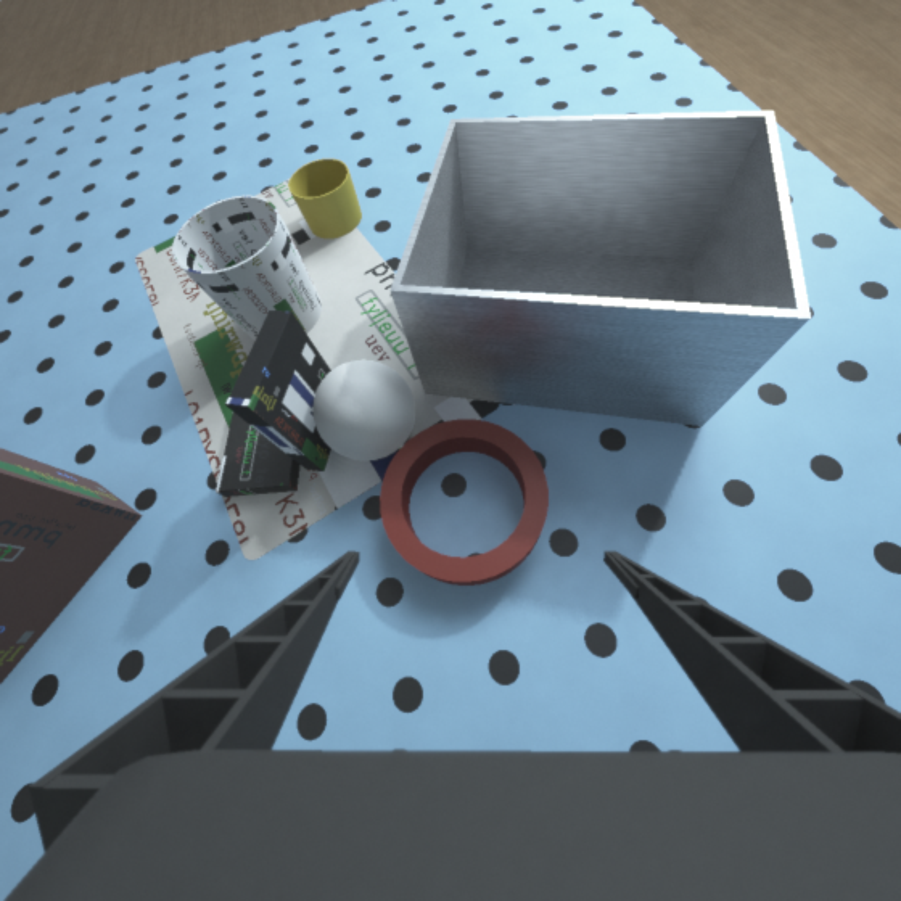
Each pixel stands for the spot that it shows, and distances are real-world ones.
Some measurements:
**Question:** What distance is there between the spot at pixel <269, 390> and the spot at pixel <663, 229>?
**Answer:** About 30.7 centimeters.

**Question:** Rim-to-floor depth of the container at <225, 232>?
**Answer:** About 7.4 centimeters.

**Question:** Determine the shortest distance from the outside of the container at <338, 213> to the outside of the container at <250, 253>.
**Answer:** About 5.8 centimeters.

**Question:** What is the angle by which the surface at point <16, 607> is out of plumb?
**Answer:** About 0 deg.

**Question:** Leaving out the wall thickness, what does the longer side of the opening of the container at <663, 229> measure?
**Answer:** About 18.5 centimeters.

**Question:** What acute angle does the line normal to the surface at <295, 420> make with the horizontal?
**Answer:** About 0 deg.

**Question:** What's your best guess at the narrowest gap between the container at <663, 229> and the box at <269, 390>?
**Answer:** About 6.0 centimeters.

